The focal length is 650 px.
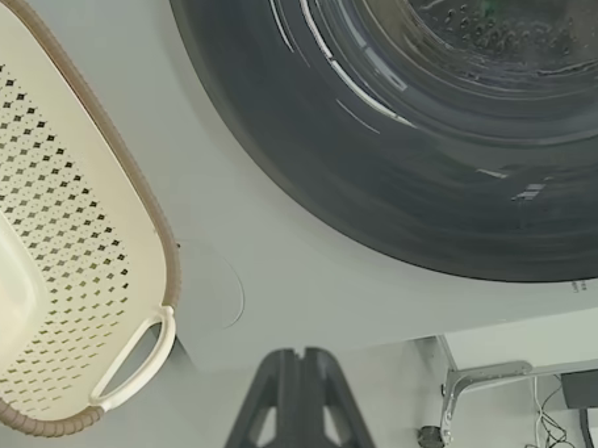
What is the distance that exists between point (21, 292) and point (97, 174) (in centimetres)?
13.2

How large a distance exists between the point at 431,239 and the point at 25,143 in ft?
1.093

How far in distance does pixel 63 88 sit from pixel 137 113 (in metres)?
0.082

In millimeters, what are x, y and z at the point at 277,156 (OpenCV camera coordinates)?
(-17, -50, 493)

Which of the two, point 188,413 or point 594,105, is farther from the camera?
point 188,413

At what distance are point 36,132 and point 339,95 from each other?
9.60 inches

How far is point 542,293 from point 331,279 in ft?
0.591

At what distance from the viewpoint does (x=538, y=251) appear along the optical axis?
0.466 meters

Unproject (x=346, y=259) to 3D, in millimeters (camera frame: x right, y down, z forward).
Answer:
(41, 33, 570)

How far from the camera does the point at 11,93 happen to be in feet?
1.649

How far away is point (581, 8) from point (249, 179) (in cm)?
28.4

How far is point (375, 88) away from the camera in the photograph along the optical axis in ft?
1.611

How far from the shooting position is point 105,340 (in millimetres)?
501

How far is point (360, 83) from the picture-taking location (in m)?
0.484

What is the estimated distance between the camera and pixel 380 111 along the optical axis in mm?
485

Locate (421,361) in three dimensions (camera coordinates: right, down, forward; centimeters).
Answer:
(27.3, 31.4, 143.5)

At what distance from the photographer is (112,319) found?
1.715 feet

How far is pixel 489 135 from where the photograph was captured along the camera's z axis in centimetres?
49.2

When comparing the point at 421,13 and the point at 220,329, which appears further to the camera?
the point at 220,329

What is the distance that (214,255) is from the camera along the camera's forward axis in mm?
616
